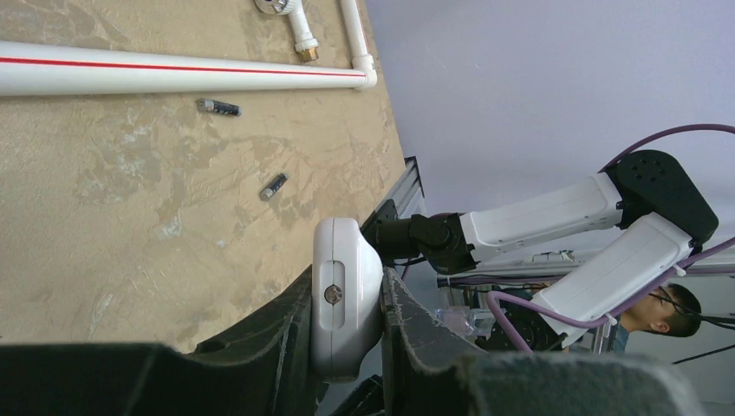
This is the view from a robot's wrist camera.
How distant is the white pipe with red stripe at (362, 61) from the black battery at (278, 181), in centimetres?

28.8 cm.

